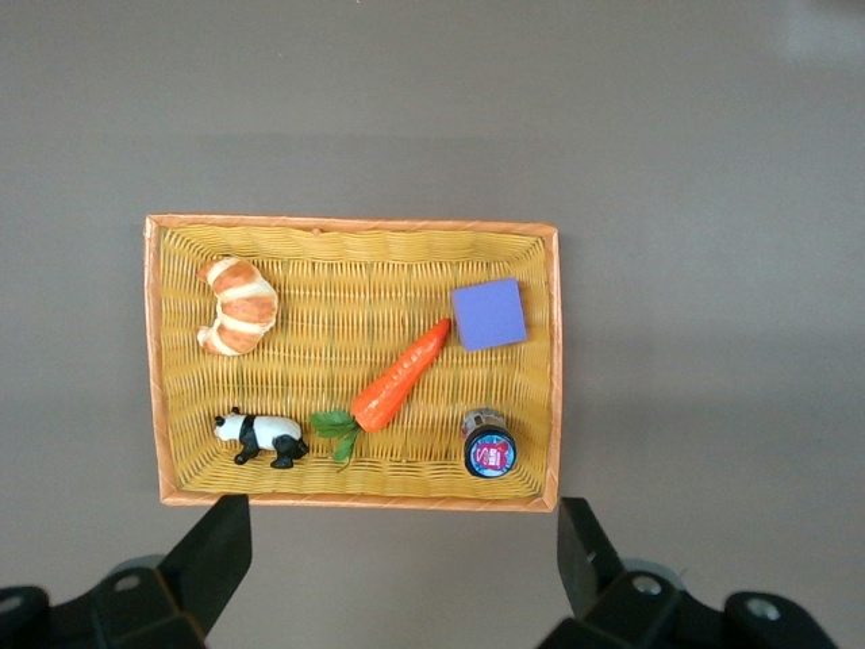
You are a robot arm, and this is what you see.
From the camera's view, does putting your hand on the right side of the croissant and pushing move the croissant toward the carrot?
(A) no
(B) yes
(A)
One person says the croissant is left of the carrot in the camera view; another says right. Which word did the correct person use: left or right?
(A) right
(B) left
(B)
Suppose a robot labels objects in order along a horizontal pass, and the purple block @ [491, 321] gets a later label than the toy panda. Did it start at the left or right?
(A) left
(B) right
(A)
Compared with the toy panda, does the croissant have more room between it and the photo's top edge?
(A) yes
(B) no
(B)
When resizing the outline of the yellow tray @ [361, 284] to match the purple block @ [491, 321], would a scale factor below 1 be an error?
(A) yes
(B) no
(B)
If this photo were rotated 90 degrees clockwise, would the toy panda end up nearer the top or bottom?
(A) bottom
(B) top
(B)
